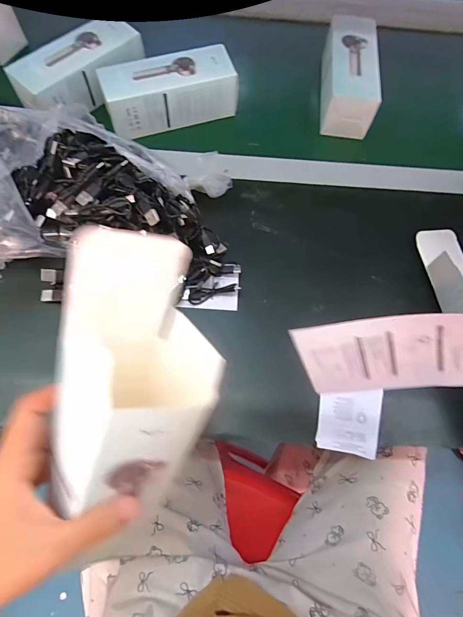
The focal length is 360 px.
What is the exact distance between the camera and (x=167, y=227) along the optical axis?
1.243 feet

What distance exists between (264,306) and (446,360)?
0.23 m

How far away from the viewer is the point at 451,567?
105.7 cm

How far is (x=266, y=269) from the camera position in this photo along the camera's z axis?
1.323ft

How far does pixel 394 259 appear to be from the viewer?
0.42 metres

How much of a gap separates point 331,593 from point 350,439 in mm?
219

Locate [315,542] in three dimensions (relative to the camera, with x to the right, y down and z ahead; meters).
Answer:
(0.108, 0.302, 0.462)

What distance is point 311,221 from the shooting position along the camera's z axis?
425 millimetres

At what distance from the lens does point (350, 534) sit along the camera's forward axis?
44.6 centimetres

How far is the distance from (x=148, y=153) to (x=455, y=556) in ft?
4.38

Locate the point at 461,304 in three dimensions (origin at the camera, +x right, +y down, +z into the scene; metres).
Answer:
(0.227, -0.004, 0.354)

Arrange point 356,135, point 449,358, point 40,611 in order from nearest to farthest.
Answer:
point 449,358 → point 356,135 → point 40,611

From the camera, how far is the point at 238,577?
399 millimetres

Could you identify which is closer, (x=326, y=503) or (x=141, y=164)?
(x=141, y=164)

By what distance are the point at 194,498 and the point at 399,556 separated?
0.27m

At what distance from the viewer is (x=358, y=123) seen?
1.501ft

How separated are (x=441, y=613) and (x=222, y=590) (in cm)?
111.5

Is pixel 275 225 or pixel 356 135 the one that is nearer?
pixel 275 225

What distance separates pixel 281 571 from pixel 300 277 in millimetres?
365

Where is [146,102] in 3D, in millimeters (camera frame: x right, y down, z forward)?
(-103, -250, 434)

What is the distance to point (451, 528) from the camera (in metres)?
1.06

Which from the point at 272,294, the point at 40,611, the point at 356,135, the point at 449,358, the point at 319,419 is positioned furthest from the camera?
the point at 40,611

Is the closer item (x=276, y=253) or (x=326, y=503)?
(x=276, y=253)
